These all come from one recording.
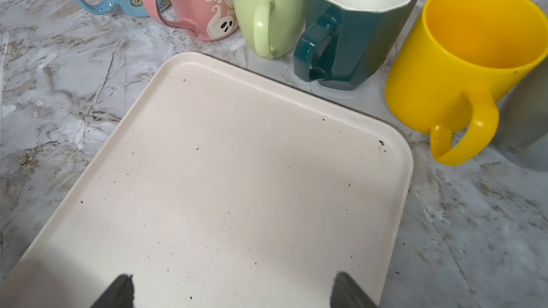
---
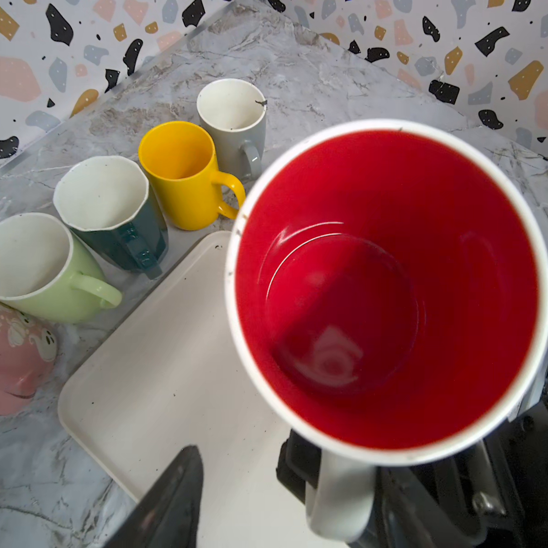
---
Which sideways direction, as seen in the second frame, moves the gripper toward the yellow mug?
Left
